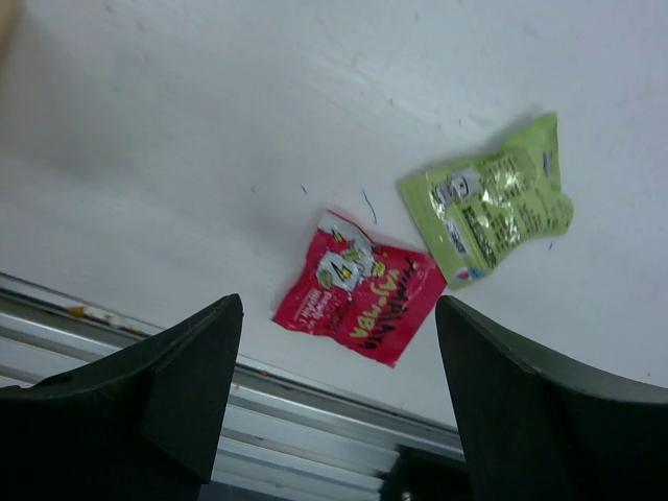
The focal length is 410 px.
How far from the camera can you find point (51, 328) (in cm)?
27.0

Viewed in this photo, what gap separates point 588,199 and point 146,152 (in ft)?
0.963

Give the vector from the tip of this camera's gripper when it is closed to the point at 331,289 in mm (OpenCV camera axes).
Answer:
(-6, 3, 120)

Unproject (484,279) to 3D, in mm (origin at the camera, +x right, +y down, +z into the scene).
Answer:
(103, 16, 295)

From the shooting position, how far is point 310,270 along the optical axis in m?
0.266

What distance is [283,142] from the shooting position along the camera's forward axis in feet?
0.828

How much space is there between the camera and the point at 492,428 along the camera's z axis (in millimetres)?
97

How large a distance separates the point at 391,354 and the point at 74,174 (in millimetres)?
239

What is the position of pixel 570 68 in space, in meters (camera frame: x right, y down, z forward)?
(0.144, -0.119, 0.256)

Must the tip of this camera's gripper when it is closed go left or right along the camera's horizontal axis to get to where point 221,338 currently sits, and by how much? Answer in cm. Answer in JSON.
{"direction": "left", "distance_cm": 3.5}

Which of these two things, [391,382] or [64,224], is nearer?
[64,224]

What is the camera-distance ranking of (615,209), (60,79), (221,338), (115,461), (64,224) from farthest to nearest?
(615,209) → (64,224) → (60,79) → (221,338) → (115,461)

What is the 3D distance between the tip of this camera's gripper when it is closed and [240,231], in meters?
0.138

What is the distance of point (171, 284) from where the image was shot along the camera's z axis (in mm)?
273

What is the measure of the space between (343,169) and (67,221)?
17.6 cm

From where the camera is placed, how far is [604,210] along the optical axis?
0.946ft

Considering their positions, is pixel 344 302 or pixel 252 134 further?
pixel 344 302

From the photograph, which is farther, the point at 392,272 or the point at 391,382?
the point at 391,382

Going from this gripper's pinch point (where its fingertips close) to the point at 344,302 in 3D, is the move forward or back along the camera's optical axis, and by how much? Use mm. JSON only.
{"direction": "forward", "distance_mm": 124}

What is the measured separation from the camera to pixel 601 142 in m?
0.273

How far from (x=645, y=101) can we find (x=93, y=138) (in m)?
0.350

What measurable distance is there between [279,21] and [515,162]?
16.3cm

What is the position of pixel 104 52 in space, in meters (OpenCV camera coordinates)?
(-0.133, -0.115, 0.228)

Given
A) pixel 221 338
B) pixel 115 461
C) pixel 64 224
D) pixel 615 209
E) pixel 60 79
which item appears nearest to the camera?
pixel 115 461

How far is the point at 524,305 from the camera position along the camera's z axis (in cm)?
30.5

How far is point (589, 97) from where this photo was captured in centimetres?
26.3
